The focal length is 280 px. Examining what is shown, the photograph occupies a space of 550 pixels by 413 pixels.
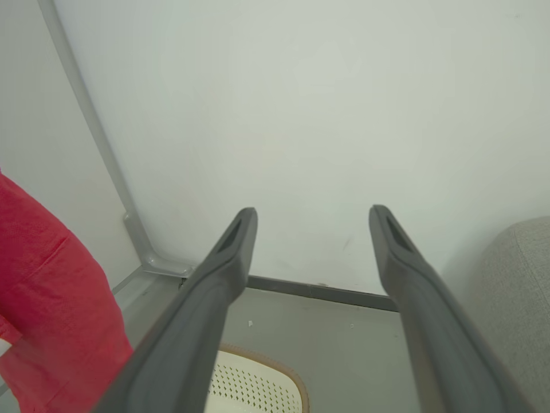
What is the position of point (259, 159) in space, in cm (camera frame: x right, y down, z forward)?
(-3.1, -9.7, 59.3)

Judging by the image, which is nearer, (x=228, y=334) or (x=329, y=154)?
(x=329, y=154)

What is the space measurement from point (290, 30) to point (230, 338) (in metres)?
0.649

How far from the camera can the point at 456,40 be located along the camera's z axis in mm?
367

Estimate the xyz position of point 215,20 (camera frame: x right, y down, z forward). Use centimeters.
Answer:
(-10.1, -31.9, 48.7)

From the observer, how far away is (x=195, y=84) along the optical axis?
1.854 ft

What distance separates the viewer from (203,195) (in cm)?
70.6

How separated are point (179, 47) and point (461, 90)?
495mm

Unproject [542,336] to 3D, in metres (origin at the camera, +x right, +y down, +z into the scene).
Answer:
(0.268, 0.131, 0.256)

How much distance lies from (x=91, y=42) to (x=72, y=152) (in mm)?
241

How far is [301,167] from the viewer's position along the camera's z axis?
563 mm

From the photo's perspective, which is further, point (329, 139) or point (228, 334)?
point (228, 334)

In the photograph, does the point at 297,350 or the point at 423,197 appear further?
the point at 297,350

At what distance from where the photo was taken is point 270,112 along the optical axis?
532mm

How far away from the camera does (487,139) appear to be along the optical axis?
1.341 feet

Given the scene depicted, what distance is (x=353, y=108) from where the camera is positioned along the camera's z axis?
0.469m

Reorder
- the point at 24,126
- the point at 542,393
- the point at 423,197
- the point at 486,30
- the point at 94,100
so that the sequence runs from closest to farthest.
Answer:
the point at 542,393 → the point at 486,30 → the point at 423,197 → the point at 24,126 → the point at 94,100

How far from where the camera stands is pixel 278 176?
1.955 ft

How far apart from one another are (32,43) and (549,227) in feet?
3.131

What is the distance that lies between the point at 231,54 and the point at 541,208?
1.931 feet

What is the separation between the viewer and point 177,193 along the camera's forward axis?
28.96 inches

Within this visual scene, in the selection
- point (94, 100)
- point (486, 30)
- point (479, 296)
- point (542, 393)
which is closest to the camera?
point (542, 393)

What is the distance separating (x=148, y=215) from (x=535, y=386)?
0.845 metres
